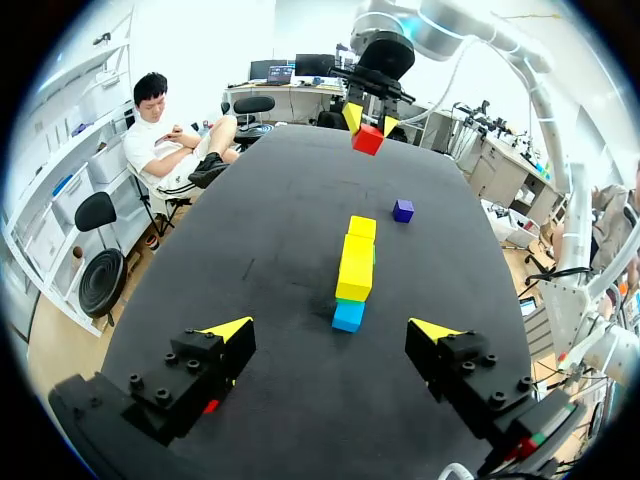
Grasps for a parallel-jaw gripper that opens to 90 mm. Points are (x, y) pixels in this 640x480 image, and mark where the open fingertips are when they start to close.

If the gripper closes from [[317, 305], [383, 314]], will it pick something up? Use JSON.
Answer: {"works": false, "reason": "off_balance"}

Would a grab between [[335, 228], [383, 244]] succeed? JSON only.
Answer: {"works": true}

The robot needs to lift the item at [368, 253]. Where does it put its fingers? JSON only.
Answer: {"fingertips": [[331, 259], [375, 268]]}

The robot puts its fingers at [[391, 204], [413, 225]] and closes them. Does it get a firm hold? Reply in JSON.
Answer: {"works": true}

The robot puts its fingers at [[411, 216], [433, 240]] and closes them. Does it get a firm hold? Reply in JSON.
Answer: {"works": false, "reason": "finger_hits_object"}

